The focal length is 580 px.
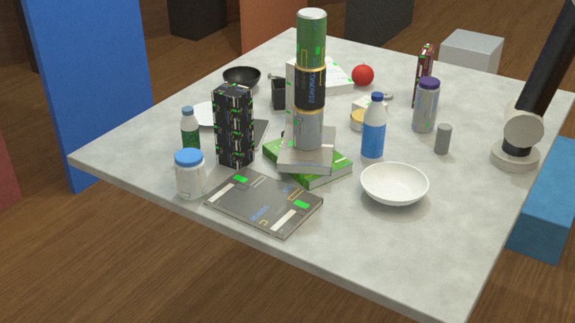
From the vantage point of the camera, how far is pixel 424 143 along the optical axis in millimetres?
1560

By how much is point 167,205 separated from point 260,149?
1.006 ft

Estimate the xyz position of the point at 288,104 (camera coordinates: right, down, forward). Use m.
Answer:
(0.003, -0.157, 1.590)

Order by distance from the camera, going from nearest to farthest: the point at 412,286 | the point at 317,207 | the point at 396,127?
the point at 412,286
the point at 317,207
the point at 396,127

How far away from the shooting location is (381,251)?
3.953 feet

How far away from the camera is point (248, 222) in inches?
50.24

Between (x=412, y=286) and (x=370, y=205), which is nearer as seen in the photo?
(x=412, y=286)

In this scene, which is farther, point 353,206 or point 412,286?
point 353,206

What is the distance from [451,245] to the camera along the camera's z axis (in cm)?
122.0

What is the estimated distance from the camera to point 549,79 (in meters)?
1.314

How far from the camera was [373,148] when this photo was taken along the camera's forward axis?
145.2cm

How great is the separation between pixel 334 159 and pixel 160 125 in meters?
0.525

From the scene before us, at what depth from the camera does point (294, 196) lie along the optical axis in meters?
1.335

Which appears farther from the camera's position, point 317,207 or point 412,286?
point 317,207

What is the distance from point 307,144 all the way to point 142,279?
1.185 metres

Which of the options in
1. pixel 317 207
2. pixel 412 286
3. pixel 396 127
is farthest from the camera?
pixel 396 127

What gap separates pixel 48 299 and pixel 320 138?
1386 millimetres

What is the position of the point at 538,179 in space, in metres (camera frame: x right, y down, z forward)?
(1.086, 0.076, 2.492)

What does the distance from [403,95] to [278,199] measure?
2.207 ft

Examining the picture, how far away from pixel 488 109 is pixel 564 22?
1.612ft

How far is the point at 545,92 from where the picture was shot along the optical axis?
1.333 m

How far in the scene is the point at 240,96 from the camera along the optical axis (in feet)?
4.405

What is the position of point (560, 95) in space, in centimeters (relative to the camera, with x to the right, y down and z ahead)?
(84.8, -20.4, 179.1)
